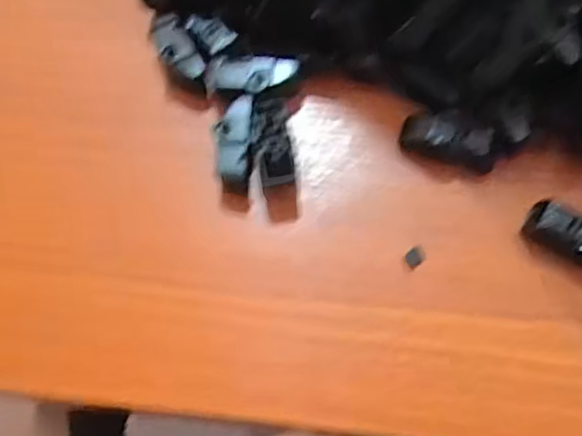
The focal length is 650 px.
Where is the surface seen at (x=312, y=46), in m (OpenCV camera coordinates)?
(0.011, -0.084, 0.319)

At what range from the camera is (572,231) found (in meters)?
0.276

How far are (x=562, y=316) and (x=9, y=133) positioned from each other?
0.289 m

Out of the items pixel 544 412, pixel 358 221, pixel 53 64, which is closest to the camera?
pixel 544 412

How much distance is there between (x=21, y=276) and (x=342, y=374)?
16.2cm

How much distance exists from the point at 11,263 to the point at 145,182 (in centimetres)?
7.6

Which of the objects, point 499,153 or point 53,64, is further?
point 53,64

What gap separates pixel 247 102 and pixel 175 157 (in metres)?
0.048

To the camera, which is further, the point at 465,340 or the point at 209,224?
the point at 209,224

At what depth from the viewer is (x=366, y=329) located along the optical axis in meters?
0.279

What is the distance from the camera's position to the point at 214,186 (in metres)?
0.318

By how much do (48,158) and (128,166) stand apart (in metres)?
0.045

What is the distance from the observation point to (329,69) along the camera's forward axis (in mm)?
324

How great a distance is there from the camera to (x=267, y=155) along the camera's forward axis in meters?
0.297

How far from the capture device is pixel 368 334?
27.8 centimetres

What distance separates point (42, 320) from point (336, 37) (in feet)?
0.638

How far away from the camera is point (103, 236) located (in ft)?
1.042

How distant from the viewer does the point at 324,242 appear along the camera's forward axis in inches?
11.79

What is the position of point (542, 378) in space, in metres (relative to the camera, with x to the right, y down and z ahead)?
(0.103, 0.066, 0.266)

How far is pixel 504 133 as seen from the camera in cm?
29.6

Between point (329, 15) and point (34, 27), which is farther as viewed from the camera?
point (34, 27)

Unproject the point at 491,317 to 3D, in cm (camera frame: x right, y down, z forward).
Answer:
(8.6, 4.3, 27.8)

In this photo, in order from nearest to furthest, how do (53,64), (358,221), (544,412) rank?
(544,412), (358,221), (53,64)
